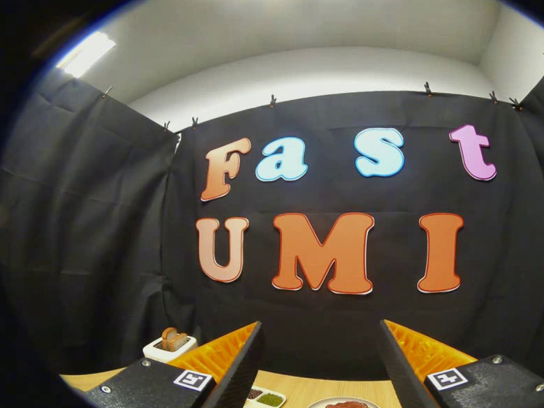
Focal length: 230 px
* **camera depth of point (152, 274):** 102.4 centimeters
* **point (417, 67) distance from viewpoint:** 82.4 centimeters
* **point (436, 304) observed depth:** 52.6 centimeters
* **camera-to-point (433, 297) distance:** 53.9 centimeters
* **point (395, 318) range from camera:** 57.6 centimeters
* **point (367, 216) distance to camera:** 69.7 centimeters
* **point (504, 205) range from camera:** 47.8 centimeters
